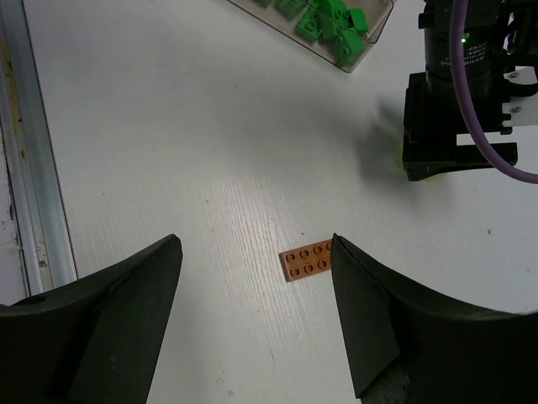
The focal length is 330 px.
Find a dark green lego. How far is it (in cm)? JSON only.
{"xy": [308, 27], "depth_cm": 41.4}
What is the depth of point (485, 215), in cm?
43.4
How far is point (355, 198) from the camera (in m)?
0.394
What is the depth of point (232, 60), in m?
0.397
